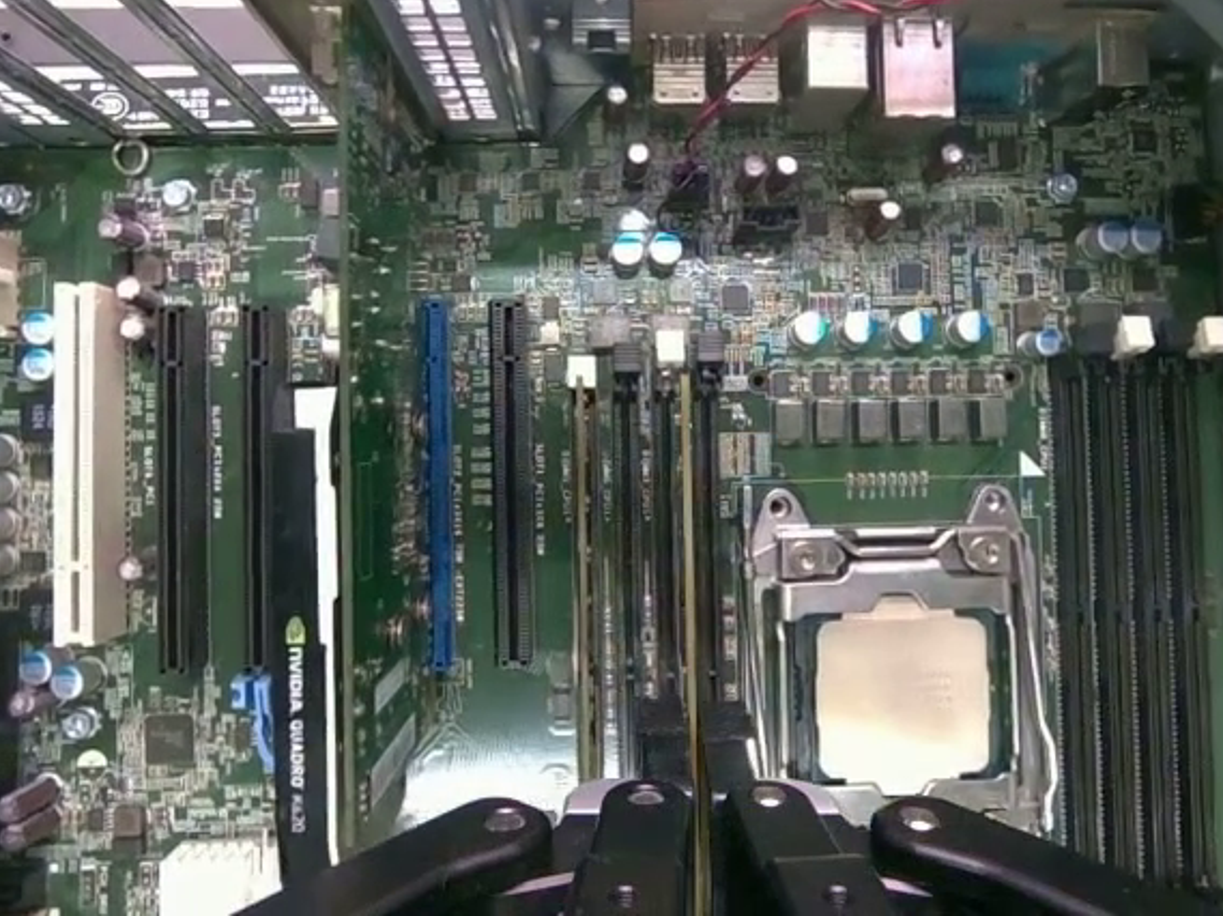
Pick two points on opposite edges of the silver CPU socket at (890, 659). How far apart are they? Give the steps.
True size ≈ 7.2 cm
Endpoints: (755, 662), (1038, 656)
Apparent size = sqrt((1038 - 755)^2 + (662 - 656)^2) = 283 px
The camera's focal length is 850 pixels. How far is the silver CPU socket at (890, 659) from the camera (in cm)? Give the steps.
Depth = focal length * true size / apparent size = 850 * 7.2 / 283 = 21.6 cm
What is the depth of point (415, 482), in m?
0.188
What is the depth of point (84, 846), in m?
0.208
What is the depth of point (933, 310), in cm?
22.1
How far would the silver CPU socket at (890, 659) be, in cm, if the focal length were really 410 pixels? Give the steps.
Depth = focal length * true size / apparent size = 410 * 7.2 / 283 = 10.4 cm
